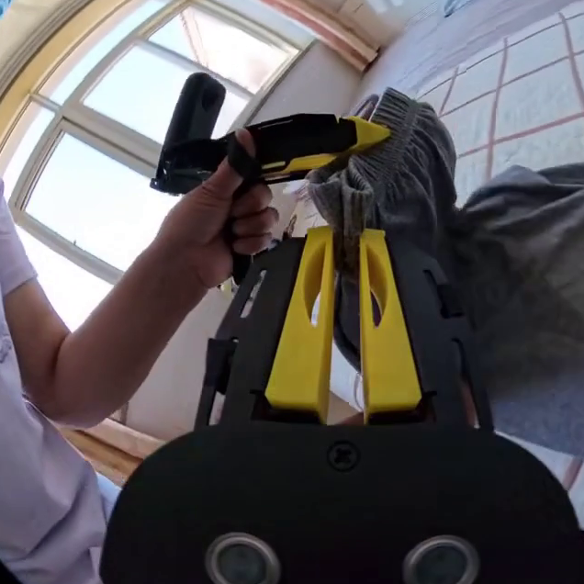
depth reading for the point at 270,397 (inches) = 3
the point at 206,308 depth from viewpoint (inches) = 56
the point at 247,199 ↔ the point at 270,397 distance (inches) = 6
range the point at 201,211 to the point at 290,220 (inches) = 54
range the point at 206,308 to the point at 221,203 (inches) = 53
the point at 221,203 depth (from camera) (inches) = 7
